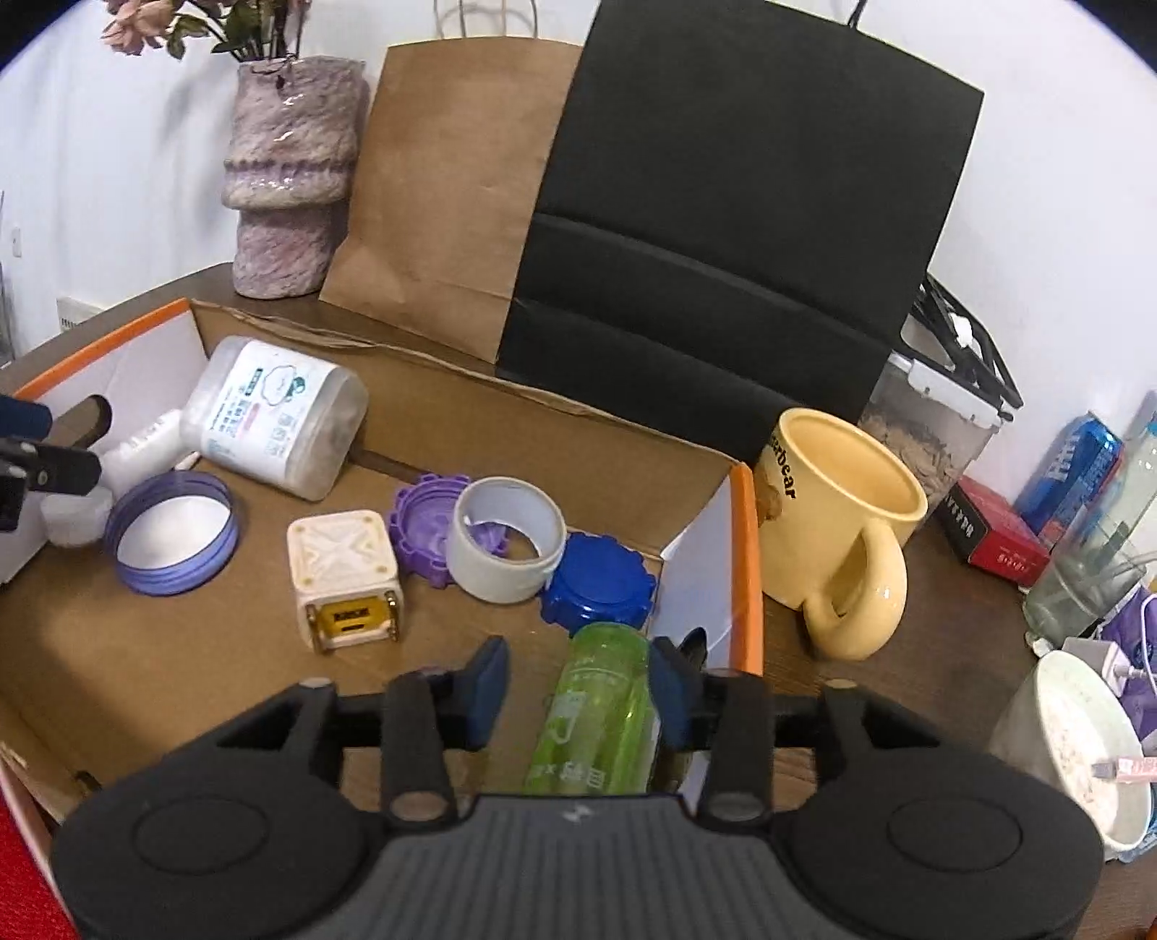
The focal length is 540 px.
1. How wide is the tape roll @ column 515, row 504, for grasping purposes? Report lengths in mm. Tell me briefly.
About 43 mm, judging by the image.
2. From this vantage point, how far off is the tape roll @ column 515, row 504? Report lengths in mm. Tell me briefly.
217 mm from the camera.
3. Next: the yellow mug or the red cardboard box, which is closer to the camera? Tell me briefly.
Closer: the yellow mug
